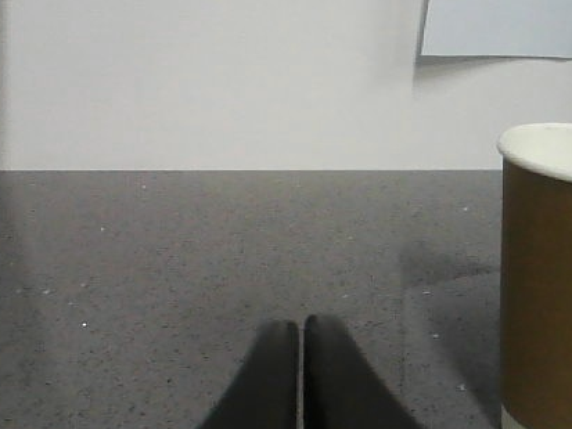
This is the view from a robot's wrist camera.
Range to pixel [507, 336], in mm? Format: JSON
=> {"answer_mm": 285}
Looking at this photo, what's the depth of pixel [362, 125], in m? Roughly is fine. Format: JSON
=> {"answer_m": 0.67}
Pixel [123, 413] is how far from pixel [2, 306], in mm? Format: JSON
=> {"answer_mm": 140}
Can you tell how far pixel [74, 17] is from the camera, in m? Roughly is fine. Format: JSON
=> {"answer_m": 0.62}
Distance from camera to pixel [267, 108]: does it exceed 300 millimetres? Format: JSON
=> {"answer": true}
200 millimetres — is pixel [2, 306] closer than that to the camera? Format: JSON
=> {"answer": false}
